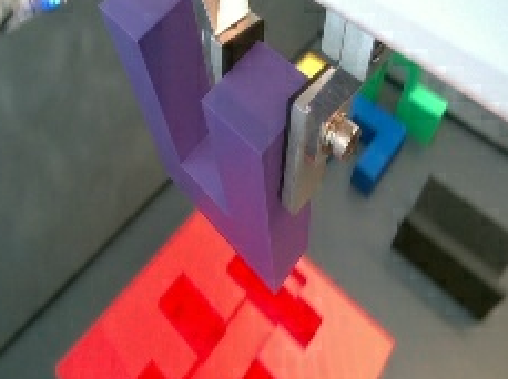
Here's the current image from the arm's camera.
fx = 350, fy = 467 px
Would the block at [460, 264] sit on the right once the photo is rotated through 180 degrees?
No
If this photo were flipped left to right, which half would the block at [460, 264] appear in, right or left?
Left
